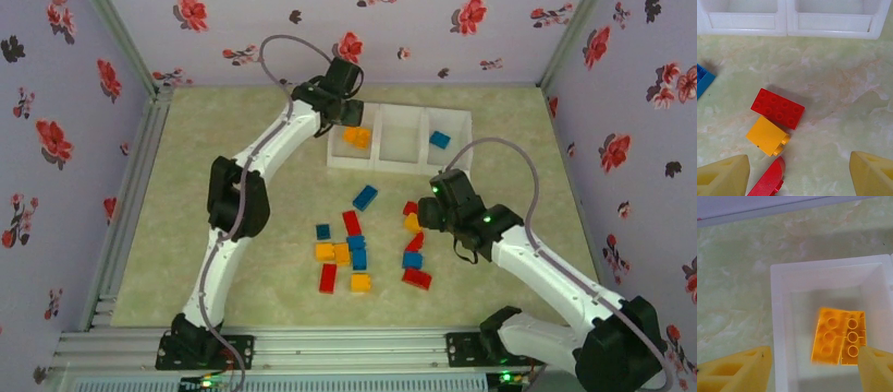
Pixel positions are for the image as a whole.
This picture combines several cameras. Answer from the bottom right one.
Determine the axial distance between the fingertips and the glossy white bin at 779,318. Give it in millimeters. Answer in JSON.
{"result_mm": 48}
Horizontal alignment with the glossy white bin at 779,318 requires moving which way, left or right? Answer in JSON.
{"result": "left"}
